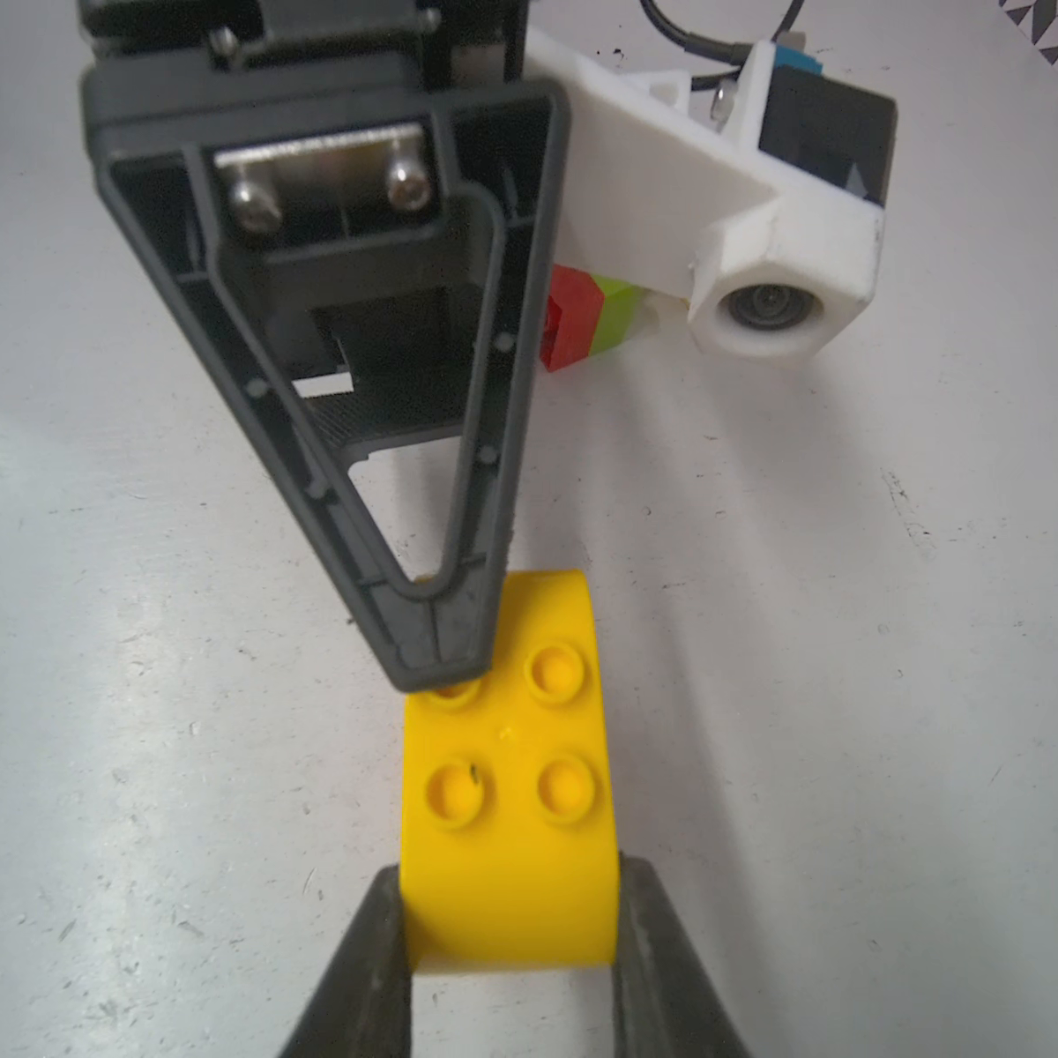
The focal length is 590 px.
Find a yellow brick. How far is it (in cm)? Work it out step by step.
Location: (511, 853)
Endpoints: (404, 774), (608, 767)
Apparent size = sqrt((608 - 404)^2 + (774 - 767)^2) = 204 px
True size ≈ 3.0 cm
Distance = focal length * true size / apparent size = 590 * 3.0 / 204 = 8.7 cm
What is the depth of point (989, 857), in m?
0.191
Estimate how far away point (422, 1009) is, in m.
0.157
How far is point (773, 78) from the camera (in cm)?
12.4
